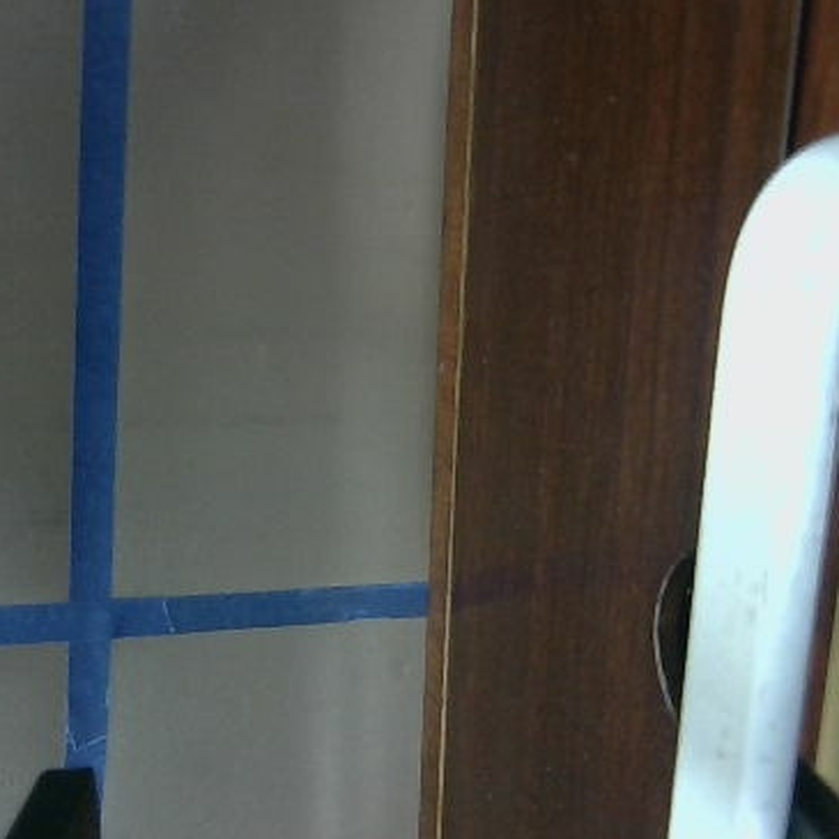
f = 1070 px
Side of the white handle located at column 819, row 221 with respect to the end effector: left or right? Right.
